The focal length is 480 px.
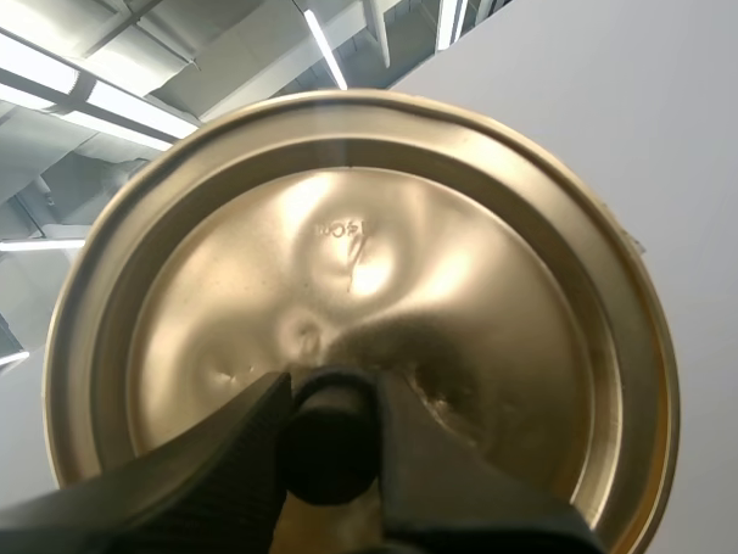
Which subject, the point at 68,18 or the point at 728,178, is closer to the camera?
the point at 728,178

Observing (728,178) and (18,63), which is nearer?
(728,178)

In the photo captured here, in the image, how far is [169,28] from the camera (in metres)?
2.440

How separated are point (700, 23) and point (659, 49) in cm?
4.7

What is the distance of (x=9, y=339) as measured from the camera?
2764 mm

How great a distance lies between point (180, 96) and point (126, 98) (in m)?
1.739

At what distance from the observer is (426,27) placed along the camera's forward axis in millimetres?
3551

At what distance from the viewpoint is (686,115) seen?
0.462 m

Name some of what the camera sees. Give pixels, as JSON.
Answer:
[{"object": "round gold metal lid", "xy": [351, 275]}]

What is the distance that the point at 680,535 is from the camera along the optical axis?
38.8cm

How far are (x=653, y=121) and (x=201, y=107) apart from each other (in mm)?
3191

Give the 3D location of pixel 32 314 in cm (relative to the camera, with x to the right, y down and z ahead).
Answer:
(-193.8, 21.7, 276.9)

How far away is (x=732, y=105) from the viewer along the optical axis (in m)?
0.452

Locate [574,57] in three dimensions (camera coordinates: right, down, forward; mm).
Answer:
(224, -240, 505)

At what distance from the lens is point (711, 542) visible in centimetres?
37.7

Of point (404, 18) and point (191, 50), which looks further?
point (404, 18)

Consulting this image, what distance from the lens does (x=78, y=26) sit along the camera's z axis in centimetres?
219.1

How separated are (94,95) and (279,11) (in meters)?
1.768
